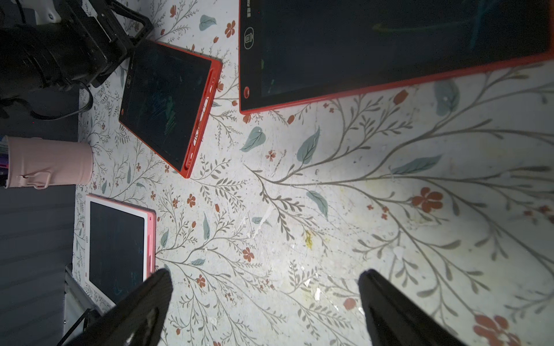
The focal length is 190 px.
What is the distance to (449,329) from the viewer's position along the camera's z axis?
12.2cm

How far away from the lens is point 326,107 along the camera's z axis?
0.16 m

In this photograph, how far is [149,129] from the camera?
30.3 cm

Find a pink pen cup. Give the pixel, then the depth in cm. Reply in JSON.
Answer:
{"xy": [48, 162], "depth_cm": 37.5}

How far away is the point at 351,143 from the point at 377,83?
0.04 m

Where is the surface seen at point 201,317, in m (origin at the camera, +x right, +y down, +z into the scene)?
(-0.084, 0.172, 0.243)

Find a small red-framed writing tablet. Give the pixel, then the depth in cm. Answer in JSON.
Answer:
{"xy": [168, 104], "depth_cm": 27.8}

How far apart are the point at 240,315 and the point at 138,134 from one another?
0.29 m

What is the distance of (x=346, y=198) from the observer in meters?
0.15

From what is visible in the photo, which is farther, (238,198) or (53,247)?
(53,247)

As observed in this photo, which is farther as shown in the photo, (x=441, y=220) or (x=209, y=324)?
(x=209, y=324)

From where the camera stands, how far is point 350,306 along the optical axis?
0.500ft

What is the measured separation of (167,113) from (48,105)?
0.44 metres

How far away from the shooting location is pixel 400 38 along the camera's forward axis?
0.13 meters

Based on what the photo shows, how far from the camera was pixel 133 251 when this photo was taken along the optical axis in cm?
32.2

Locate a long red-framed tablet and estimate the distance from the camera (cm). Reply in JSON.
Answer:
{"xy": [390, 45], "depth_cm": 13.8}

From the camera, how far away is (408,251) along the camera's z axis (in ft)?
0.44

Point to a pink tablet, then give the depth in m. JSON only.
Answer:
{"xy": [117, 242], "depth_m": 0.354}

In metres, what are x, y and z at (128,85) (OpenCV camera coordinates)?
(-0.246, -0.138, 0.341)

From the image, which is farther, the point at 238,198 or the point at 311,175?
the point at 238,198

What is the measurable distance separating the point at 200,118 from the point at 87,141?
0.39 metres
